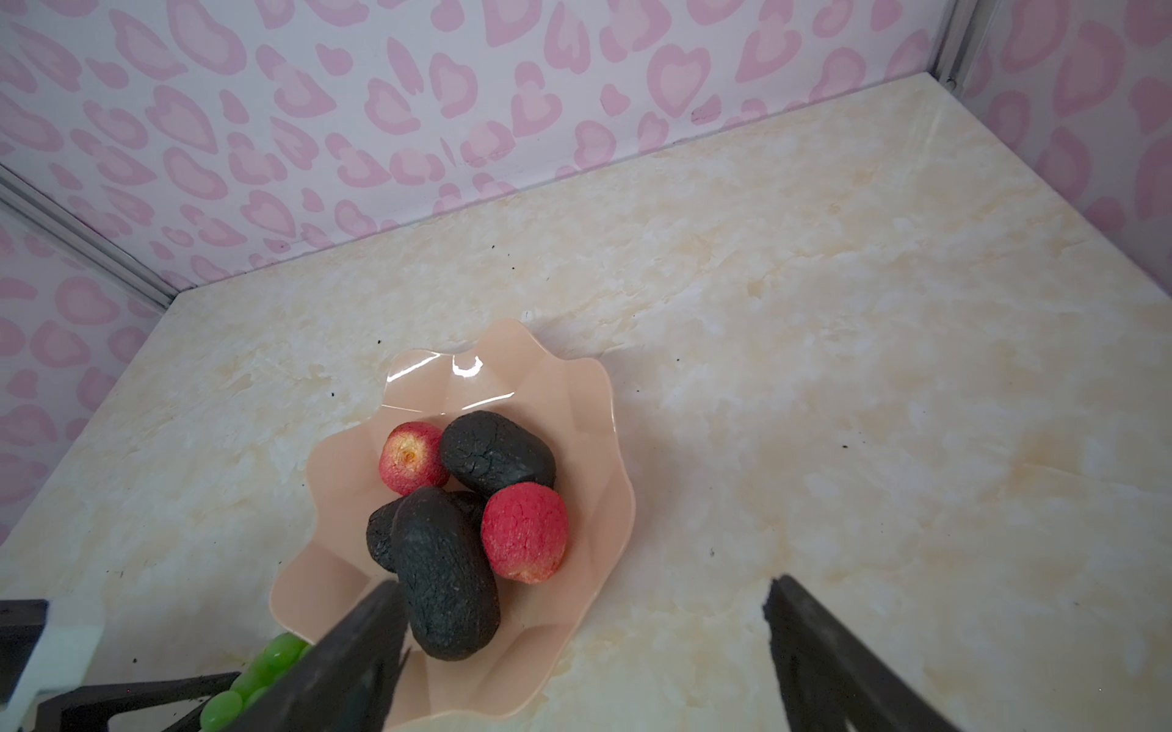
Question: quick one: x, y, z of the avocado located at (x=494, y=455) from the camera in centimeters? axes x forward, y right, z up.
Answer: [28.7, -6.1, -5.9]

